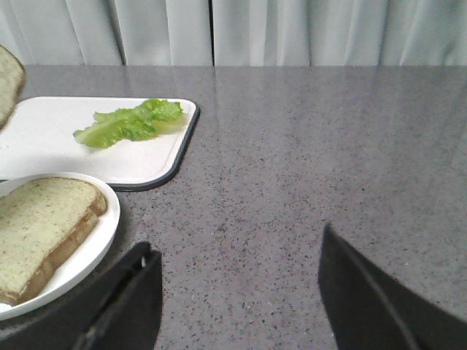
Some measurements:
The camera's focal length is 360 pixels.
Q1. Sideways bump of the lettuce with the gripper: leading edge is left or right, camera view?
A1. left

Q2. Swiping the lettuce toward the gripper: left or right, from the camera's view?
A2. right

